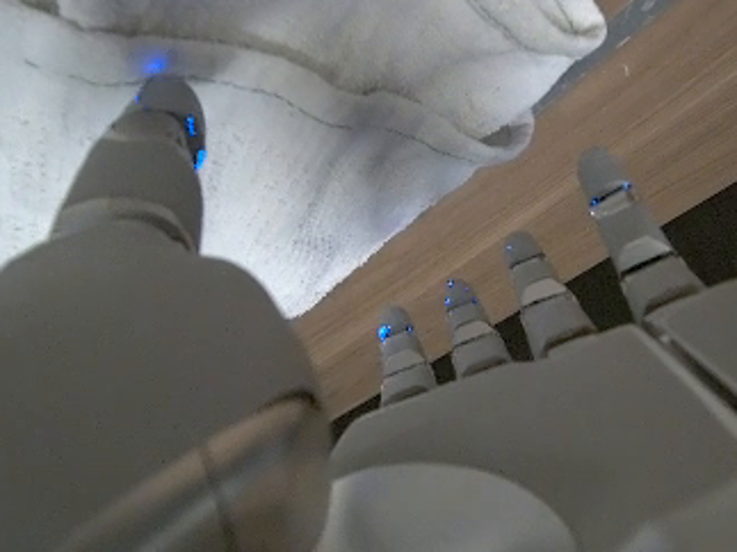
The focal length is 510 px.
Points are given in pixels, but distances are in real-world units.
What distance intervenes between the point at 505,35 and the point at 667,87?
12.2cm

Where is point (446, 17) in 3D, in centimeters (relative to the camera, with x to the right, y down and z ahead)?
(2.6, -8.0, 16.5)

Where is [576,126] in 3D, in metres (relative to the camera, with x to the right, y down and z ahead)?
(0.108, -0.071, 0.250)

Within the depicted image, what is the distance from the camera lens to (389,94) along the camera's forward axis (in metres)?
0.193

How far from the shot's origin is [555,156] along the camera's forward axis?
268mm

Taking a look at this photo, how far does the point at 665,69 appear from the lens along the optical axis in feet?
0.745

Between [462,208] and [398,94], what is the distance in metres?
0.110

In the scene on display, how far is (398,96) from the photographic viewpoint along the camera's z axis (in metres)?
0.194

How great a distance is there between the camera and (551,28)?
0.175 m

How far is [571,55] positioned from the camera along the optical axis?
18.9 cm

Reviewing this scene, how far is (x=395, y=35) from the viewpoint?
16.9 centimetres

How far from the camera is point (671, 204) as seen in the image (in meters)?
0.375

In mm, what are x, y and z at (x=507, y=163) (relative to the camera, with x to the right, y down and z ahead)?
(75, -55, 261)

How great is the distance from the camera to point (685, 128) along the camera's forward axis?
28.1 cm
